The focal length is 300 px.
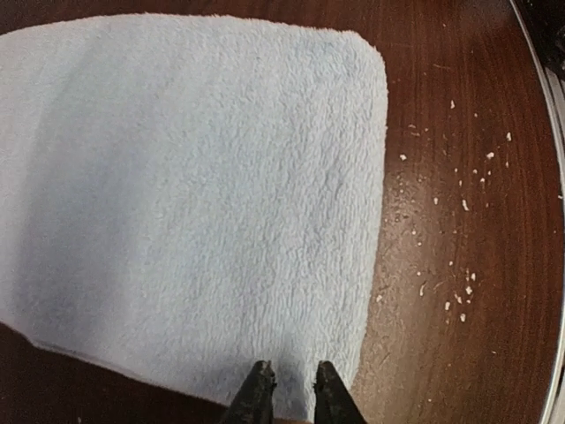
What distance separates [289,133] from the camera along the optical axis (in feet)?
0.415

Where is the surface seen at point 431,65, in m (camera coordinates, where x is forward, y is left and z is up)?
(0.168, -0.097, 0.106)

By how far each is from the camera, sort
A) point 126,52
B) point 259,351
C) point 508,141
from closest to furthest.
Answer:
point 259,351
point 126,52
point 508,141

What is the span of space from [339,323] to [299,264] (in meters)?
0.029

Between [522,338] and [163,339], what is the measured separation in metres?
0.200

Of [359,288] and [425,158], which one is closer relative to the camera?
[359,288]

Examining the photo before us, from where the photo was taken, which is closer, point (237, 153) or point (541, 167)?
point (237, 153)

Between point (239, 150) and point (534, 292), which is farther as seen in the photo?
point (534, 292)

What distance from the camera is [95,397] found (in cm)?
10.1

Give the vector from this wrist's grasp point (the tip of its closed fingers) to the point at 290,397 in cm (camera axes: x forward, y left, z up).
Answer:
(1.3, 0.1, -1.9)

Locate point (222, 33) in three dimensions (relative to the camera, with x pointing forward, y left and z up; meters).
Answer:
(0.137, 0.036, 0.102)

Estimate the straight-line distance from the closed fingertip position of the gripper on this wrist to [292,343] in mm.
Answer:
17

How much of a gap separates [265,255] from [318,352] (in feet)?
0.144

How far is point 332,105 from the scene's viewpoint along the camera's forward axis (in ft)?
0.431

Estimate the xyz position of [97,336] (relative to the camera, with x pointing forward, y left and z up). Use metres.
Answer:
(0.102, 0.082, -0.049)

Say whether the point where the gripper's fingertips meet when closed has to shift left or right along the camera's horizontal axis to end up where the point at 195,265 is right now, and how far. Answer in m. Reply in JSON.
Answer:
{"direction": "left", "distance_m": 0.038}

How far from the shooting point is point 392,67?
0.531ft

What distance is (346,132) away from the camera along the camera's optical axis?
129 mm

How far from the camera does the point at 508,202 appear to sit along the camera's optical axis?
15.4 cm

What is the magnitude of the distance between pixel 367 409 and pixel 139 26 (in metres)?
0.244

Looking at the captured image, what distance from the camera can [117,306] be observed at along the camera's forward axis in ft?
0.345

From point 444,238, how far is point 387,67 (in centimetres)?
10.8

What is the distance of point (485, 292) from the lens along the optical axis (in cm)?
13.9

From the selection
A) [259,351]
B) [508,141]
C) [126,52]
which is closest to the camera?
[259,351]

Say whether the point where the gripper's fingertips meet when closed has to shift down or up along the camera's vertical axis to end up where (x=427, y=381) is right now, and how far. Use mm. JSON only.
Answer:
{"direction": "down", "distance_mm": 28}

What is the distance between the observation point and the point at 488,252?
5.69 inches

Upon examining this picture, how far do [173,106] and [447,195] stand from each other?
0.486 feet
